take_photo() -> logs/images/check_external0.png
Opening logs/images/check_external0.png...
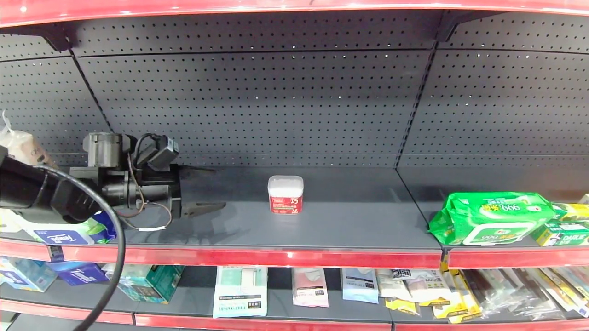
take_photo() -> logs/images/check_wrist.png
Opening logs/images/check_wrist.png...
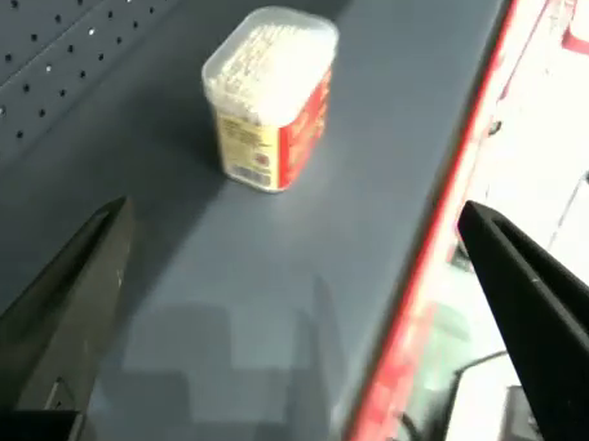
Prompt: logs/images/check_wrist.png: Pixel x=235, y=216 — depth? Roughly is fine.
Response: Around 292 millimetres.

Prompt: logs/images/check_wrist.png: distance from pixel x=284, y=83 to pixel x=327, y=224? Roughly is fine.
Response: Around 95 millimetres.

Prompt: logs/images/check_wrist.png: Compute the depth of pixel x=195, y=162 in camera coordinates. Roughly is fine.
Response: Around 319 millimetres.

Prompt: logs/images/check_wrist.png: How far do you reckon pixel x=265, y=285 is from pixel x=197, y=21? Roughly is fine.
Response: Around 292 millimetres.

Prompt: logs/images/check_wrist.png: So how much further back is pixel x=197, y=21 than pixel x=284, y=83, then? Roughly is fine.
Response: Around 180 millimetres.

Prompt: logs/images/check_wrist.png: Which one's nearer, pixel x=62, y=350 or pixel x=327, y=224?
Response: Pixel x=62, y=350.

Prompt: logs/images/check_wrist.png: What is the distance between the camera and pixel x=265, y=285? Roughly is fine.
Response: Around 267 millimetres.

